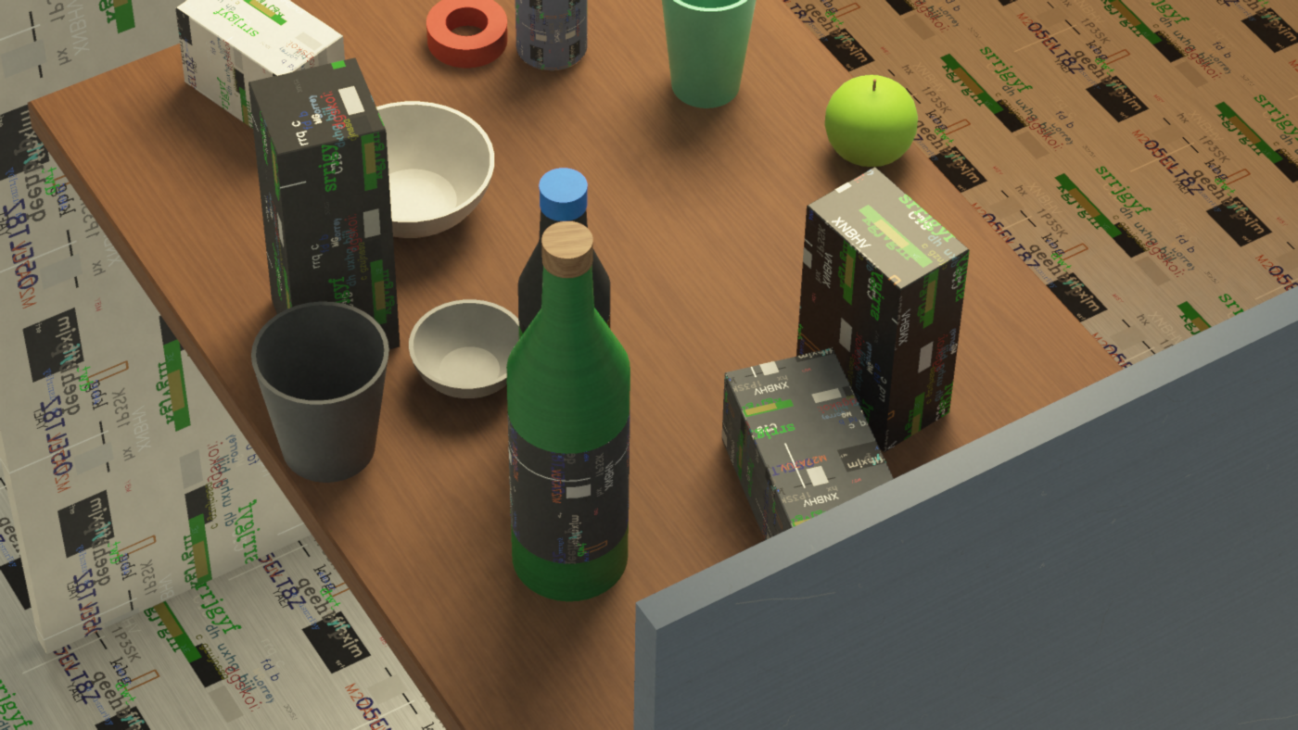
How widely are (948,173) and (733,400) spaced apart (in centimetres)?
157.2

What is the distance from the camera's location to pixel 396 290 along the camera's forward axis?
2.273 metres

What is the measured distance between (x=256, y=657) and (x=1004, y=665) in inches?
59.18

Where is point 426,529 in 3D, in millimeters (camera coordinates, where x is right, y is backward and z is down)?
(-147, -2212, 108)

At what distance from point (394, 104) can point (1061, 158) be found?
1.491 m

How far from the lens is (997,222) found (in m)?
3.687

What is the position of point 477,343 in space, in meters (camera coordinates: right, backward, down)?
(-0.118, -2.313, -0.015)

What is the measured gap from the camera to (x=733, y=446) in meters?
2.235

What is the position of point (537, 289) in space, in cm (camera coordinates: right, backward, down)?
(-7.1, -214.6, -4.8)

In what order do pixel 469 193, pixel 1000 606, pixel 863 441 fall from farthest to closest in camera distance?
pixel 469 193
pixel 863 441
pixel 1000 606

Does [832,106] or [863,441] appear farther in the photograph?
[832,106]

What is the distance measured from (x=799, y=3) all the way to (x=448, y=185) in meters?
1.564

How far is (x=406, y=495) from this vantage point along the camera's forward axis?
2231 millimetres

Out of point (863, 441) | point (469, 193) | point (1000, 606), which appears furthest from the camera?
point (469, 193)

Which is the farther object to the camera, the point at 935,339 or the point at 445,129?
the point at 445,129

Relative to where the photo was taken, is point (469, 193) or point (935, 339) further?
point (469, 193)

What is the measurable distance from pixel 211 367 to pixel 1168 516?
0.725 m

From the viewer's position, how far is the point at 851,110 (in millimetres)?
2396

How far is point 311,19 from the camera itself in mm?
2423

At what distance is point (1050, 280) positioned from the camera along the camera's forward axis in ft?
11.916

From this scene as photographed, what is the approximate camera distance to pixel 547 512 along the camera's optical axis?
83.03 inches

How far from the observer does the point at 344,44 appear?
2.515 metres

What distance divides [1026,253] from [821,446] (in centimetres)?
152.4
